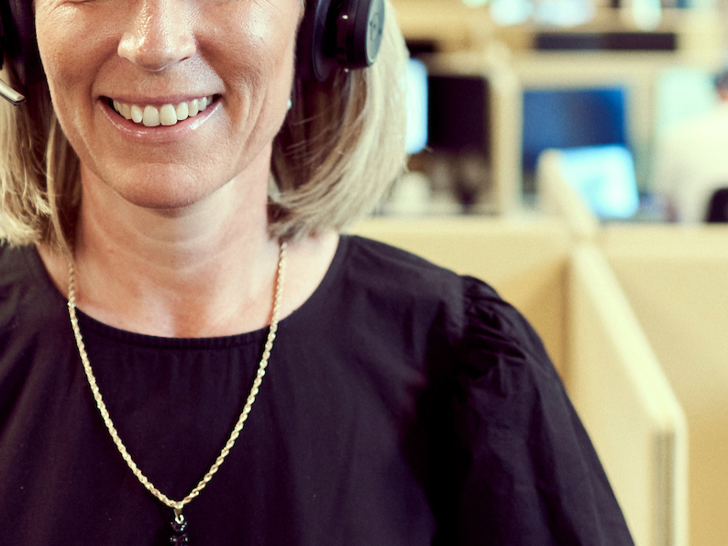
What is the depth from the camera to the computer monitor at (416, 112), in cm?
495.7
